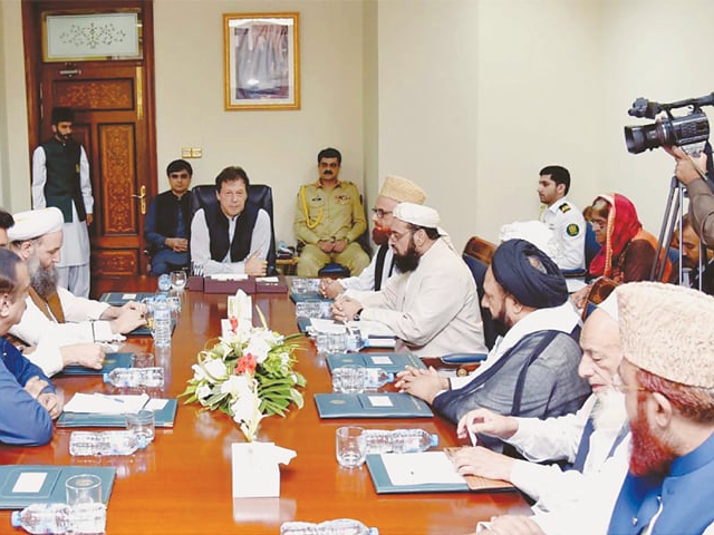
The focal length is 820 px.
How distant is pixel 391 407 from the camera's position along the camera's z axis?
7.66ft

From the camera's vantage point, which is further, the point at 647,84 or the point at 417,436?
the point at 647,84

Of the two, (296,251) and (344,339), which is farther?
(296,251)

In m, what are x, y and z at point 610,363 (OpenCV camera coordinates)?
(0.57, 0.22, 1.83)

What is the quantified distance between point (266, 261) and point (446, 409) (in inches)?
120

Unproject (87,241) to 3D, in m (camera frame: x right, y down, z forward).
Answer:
(-2.37, -0.23, 7.21)

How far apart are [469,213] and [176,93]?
10.5 feet

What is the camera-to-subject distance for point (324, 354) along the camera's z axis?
3.02m

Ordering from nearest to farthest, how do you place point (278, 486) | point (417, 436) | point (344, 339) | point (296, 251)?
point (278, 486)
point (417, 436)
point (344, 339)
point (296, 251)

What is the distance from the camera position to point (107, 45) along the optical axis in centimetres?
758

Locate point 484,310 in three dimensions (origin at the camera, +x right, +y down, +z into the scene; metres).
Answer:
(0.57, 0.19, 3.65)

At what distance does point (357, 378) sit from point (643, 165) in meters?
3.48

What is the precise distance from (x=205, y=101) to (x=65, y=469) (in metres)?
6.21

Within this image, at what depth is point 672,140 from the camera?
3409mm

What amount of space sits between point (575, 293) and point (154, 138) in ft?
14.7

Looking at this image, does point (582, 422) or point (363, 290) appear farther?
point (363, 290)

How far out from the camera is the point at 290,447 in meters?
2.05

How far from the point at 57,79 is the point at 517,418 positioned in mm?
6684

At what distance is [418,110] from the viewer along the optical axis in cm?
652

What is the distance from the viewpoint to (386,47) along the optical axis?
657cm

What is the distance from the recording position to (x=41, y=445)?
2.07 m

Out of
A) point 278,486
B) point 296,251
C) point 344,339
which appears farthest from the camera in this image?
point 296,251

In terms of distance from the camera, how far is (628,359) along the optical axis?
1.30 m
